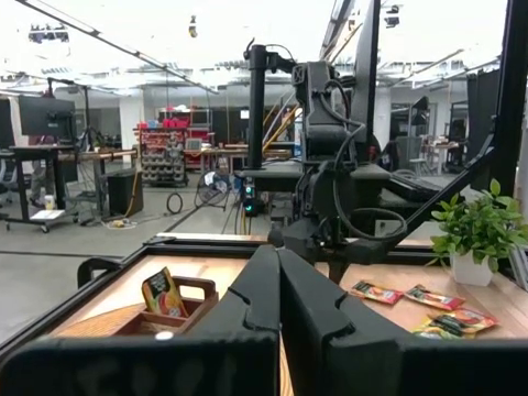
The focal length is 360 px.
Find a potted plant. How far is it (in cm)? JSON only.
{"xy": [483, 226], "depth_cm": 57.6}
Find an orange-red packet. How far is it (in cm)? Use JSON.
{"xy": [419, 295], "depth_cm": 58.1}
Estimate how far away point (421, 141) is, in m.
4.133
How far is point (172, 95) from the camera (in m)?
4.754
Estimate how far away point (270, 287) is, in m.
0.078
